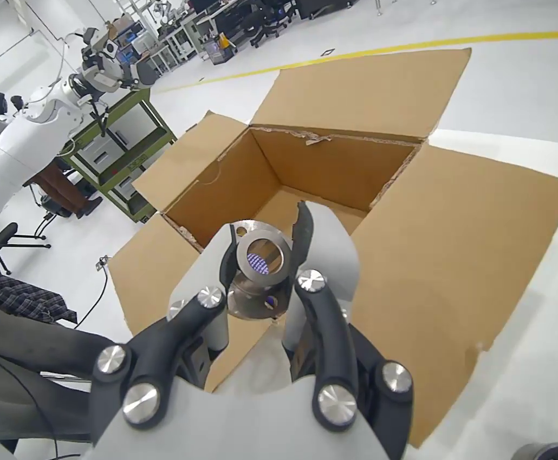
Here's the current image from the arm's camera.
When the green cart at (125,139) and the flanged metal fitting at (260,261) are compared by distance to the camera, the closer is the flanged metal fitting.
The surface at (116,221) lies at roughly 204.5 centimetres from the camera.
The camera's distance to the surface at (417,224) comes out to 22.4 centimetres.
